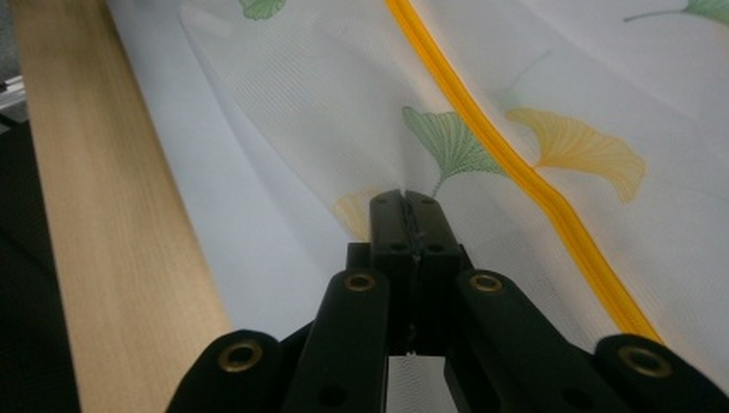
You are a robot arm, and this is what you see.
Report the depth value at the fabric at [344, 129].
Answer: 16.4 centimeters.
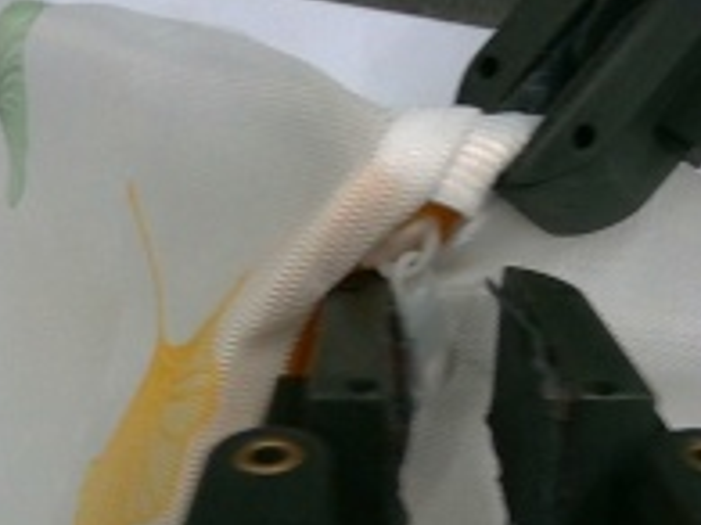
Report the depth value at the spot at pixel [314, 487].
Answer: 6.7 centimeters.
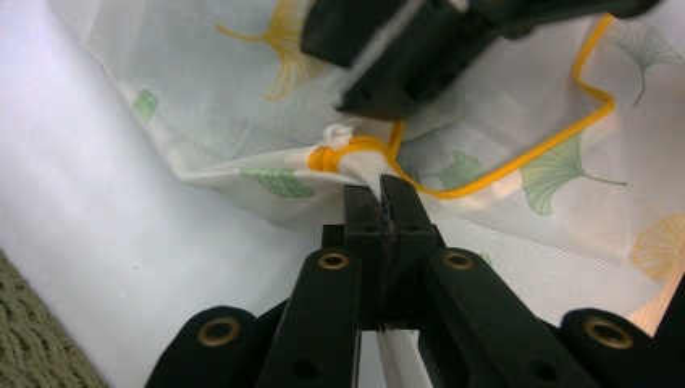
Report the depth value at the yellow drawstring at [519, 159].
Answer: 20.5 centimeters.
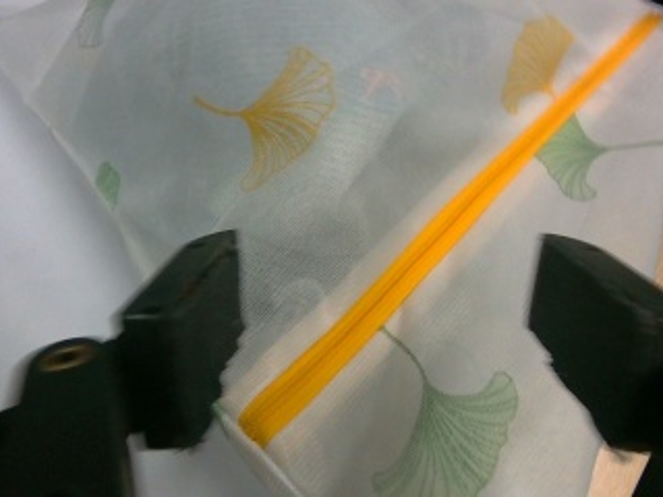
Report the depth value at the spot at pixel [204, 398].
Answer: 7.6 centimeters.
